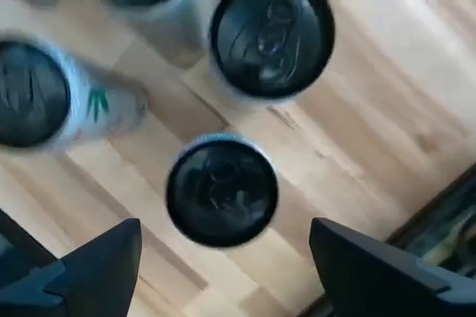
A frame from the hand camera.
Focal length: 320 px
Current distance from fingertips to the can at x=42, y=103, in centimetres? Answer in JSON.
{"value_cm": 10.7}
